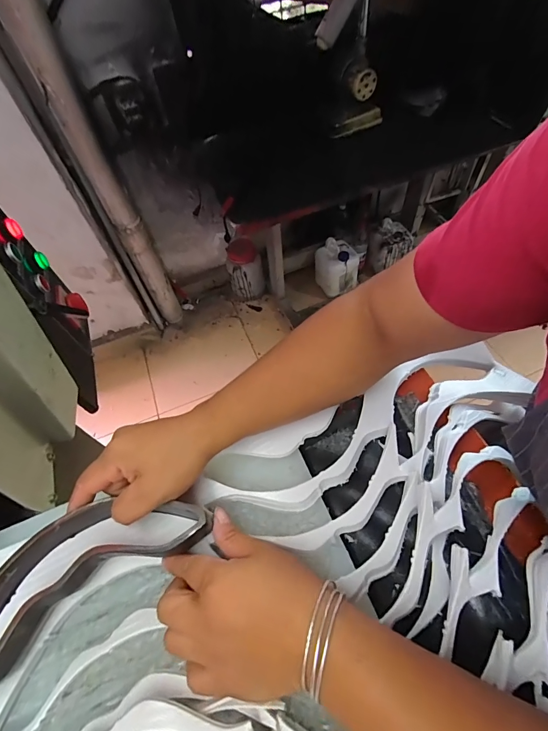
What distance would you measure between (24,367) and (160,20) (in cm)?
120.0

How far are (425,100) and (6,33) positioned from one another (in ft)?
4.402

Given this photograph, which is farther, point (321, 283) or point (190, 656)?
point (321, 283)

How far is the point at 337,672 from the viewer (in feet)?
0.720

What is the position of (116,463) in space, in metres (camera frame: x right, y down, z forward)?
(-0.127, 0.078, 0.297)

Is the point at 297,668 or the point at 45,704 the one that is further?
the point at 45,704

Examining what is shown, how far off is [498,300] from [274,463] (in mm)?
246

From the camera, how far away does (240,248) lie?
1695mm

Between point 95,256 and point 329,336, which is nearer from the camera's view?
point 329,336

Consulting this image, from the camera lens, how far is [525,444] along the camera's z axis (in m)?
0.267

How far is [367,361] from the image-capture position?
13.74 inches

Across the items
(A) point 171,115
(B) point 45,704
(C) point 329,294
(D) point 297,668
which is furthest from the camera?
(C) point 329,294

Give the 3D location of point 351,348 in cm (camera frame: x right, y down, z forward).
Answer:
(7.6, -1.7, 34.5)

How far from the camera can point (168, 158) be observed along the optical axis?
1.346 metres

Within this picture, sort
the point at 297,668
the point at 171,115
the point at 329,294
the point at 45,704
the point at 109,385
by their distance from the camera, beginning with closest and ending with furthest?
the point at 297,668, the point at 45,704, the point at 171,115, the point at 109,385, the point at 329,294

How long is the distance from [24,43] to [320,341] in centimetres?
115.7

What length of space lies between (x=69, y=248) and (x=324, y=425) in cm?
129.4

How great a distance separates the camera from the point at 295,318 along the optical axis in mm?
1770

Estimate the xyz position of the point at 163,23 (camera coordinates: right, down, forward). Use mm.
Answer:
(-321, -1011, 1024)

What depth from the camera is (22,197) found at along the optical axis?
111.2 centimetres

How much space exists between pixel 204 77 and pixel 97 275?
0.794 m

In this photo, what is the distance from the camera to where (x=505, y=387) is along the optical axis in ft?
1.345

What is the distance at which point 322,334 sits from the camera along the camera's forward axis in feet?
1.120
